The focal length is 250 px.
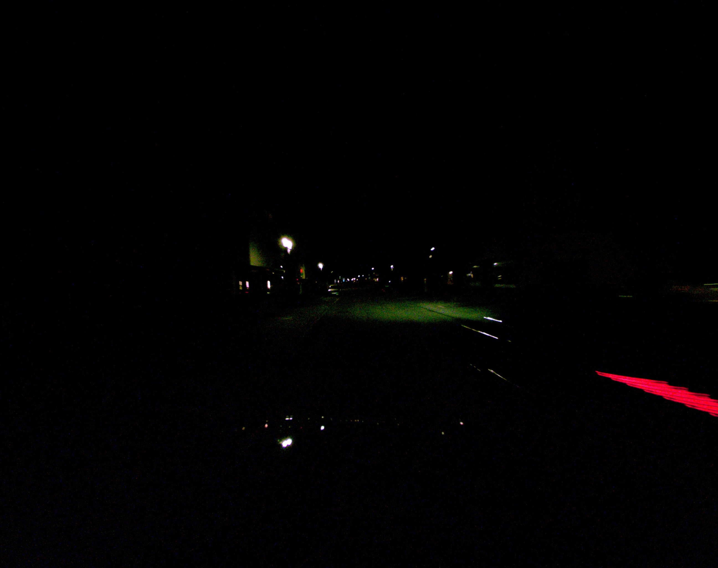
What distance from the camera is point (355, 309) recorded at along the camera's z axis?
16036mm

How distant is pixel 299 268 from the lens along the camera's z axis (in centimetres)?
3367

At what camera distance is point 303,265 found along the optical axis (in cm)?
3647

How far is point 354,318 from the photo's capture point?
12.1m

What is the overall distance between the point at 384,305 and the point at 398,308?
2534 mm

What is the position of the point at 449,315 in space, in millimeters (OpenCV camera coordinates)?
(4217, 1342, 11859)

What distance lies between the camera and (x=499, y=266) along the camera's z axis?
21.6 meters

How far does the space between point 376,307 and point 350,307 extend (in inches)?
68.6

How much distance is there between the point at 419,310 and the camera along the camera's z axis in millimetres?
14717

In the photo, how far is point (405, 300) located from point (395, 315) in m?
8.99

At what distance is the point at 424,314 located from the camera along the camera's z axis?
42.5 feet

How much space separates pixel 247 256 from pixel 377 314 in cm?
1021

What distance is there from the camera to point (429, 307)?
15.3 meters

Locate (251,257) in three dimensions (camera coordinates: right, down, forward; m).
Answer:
(-7.58, -2.01, 17.47)

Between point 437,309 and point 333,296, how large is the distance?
20191 mm

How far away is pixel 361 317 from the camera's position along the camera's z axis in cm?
1241

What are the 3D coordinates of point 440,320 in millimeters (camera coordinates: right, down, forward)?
(3374, 1438, 10675)
